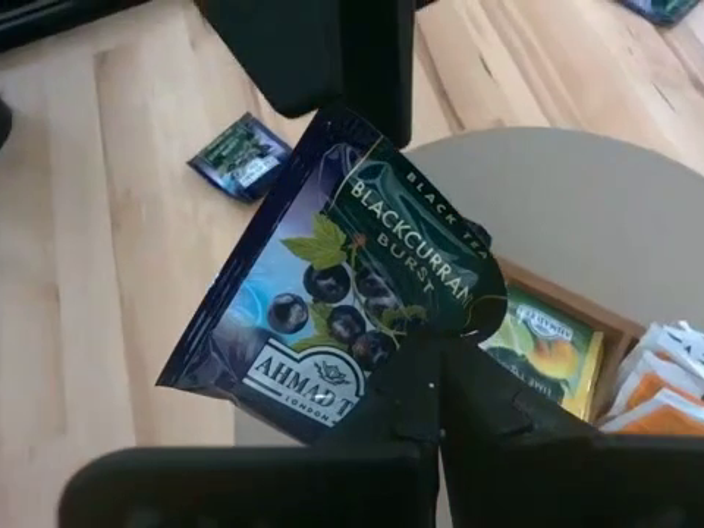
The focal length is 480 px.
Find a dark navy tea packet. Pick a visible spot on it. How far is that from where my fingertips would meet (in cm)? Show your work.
Where the fingertips would meet: pixel (435, 348), depth ≈ 10.9 cm
Dark navy tea packet: pixel (327, 279), depth ≈ 10.6 cm
Forward = object depth − fingertip depth = 10.6 − 10.9 = -0.3 cm
Right of the fingertips ≈ -2.4 cm
Down from the fingertips ≈ -1.6 cm
Total distance = √(forward² + right² + down²) = √((-0.3)² + (-2.4)² + (-1.6)²) = 2.9 cm
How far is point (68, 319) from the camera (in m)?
0.345
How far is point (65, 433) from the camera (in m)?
0.315
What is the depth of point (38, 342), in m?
0.341
